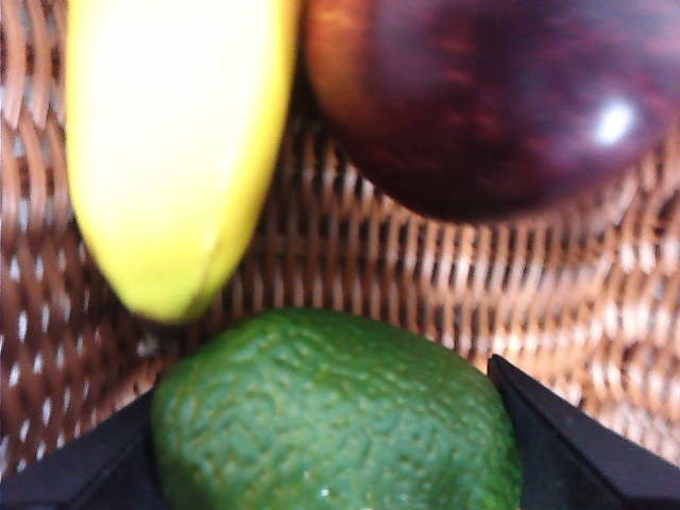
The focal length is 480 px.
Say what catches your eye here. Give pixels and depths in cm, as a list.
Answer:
- wicker basket (351, 266): 12.9 cm
- dark maroon fruit (489, 97): 7.0 cm
- avocado (335, 426): 7.6 cm
- yellow banana (170, 150): 8.2 cm

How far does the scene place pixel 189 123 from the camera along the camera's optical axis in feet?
0.268

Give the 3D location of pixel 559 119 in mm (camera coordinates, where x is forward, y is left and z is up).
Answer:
(69, -30, 20)

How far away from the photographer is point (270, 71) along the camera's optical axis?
8.1 centimetres

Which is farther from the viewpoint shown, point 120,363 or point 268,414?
point 120,363

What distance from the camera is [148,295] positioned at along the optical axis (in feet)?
0.296

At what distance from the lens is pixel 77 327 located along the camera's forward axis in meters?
0.107

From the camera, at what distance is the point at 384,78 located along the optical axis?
0.239 feet

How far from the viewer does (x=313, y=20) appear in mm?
80

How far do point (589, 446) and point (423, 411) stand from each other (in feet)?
0.090

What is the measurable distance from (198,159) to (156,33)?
20 millimetres

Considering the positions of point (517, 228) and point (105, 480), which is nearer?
point (105, 480)

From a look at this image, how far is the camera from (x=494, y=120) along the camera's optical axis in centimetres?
7.1

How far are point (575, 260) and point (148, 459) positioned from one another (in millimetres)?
118

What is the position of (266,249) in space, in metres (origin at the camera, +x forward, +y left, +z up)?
(0.123, 0.021, 0.002)

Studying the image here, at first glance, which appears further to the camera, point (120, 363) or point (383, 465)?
point (120, 363)

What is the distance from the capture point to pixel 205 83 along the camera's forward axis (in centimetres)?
8.1

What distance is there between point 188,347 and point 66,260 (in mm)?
37
